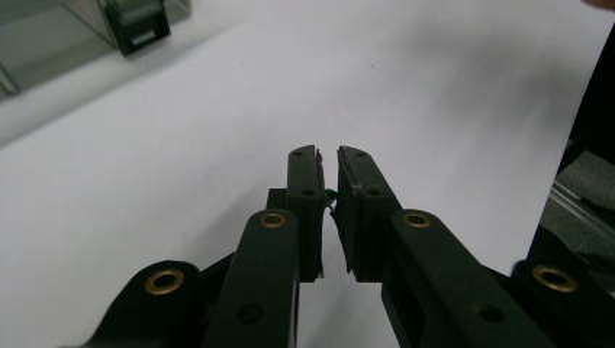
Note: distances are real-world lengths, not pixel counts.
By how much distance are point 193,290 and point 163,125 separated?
0.104m

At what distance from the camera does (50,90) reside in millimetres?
140

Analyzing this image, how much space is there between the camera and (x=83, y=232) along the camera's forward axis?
0.114 metres

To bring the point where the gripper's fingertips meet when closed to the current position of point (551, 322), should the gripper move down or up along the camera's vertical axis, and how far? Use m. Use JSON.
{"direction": "down", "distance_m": 0.018}

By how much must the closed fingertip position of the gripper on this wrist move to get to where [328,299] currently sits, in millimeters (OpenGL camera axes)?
(-2, -40, -6)

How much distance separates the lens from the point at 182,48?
0.169 meters

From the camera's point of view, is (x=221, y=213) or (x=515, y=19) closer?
(x=221, y=213)

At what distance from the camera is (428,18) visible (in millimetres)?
237

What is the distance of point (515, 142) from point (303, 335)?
0.166 m

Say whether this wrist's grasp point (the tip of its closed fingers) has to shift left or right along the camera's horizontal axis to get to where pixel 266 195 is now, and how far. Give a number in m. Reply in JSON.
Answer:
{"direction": "left", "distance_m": 0.027}

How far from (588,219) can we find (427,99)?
127.6 centimetres

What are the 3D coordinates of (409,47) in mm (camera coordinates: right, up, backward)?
(69, 86, -213)

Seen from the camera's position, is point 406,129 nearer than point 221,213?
No

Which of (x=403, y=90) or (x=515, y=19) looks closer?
(x=403, y=90)

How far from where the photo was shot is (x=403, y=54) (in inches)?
8.18

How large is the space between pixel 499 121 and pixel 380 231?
0.160m

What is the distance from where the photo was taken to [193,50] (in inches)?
6.70

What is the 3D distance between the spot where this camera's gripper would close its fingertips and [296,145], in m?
0.047

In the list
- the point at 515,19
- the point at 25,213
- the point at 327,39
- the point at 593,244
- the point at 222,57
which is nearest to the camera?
the point at 25,213

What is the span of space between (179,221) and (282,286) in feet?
0.266

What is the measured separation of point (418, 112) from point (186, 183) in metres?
0.132

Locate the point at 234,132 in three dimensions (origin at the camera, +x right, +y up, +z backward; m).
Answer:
(-0.035, 0.020, -0.149)

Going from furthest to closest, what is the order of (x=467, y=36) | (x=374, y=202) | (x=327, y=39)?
(x=467, y=36) > (x=327, y=39) > (x=374, y=202)

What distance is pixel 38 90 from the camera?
13.8cm

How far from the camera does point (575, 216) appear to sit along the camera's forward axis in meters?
1.074

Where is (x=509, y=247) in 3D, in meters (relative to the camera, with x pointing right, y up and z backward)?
(0.097, -0.035, -0.150)

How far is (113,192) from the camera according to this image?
0.404 feet
